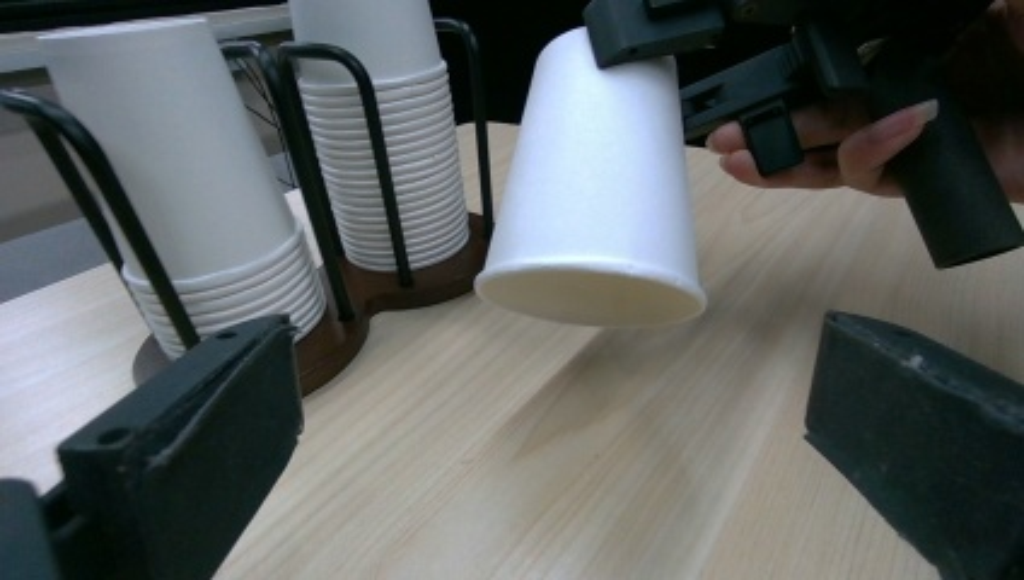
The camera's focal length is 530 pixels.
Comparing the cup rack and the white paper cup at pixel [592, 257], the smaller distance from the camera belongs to the white paper cup.
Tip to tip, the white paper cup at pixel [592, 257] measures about 3.6 inches.
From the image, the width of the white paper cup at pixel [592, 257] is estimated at 2.4 inches.
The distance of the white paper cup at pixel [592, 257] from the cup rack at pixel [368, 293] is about 6.2 inches.
